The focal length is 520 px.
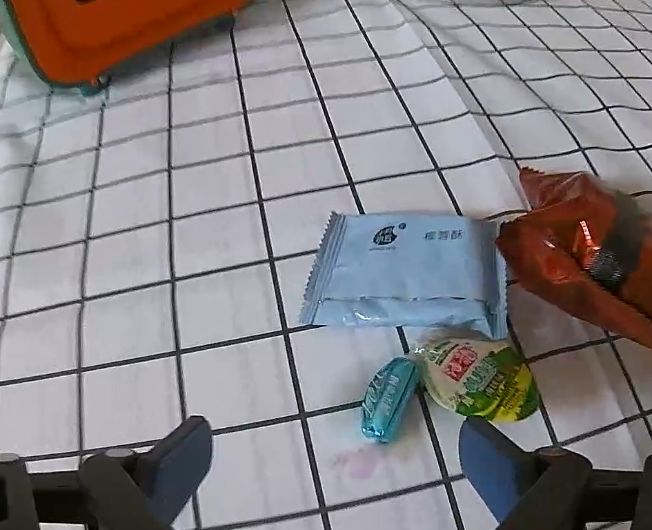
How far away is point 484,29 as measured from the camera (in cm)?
36.3

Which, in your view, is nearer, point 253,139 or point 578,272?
point 578,272

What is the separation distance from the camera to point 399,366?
0.196 metres

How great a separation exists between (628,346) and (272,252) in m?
0.173

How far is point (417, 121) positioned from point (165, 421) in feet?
0.703

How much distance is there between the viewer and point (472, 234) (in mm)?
215

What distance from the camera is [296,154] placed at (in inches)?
11.06

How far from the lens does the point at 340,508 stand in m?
0.174

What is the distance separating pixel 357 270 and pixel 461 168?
0.093 m

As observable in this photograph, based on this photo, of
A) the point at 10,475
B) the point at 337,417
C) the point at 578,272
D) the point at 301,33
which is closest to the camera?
the point at 10,475

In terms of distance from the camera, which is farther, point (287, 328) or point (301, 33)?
point (301, 33)

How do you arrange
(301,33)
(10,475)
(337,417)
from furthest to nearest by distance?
(301,33)
(337,417)
(10,475)

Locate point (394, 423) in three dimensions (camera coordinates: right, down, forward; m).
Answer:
(0.025, 0.059, 0.185)

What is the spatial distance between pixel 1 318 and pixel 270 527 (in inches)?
6.72

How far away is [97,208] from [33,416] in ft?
0.393

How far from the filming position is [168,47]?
0.359 meters

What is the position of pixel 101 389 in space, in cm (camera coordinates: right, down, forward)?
(-9.7, 5.2, 20.4)

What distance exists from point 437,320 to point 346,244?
5.7 centimetres

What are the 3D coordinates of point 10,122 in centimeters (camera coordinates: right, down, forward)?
(-23.2, -10.9, 32.0)

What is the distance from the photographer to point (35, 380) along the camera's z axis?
0.206 meters

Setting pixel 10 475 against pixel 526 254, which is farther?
pixel 526 254

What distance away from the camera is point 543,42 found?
355 millimetres

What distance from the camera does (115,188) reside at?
273 mm
